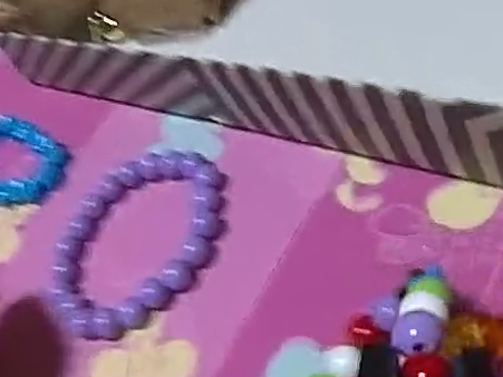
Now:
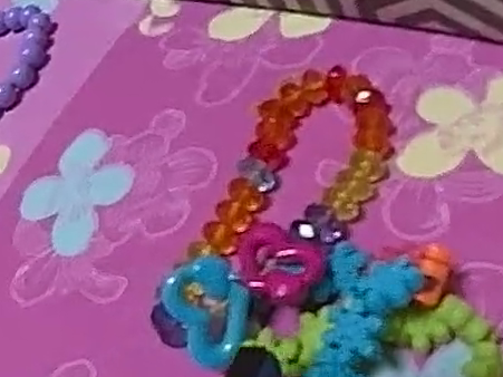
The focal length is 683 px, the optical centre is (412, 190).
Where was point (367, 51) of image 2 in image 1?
out of view
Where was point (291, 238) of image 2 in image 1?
out of view
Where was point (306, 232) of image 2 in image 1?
out of view
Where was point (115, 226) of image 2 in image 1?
out of view
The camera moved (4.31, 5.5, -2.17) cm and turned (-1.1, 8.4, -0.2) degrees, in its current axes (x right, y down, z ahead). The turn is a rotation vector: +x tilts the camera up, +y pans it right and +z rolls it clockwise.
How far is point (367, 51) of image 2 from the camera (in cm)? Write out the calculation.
Same point in image 1: out of view, so can't triangulate
Estimated depth ≈ 19.7 cm
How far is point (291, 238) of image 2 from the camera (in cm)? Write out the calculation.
Same point in image 1: out of view, so can't triangulate
Estimated depth ≈ 15.2 cm
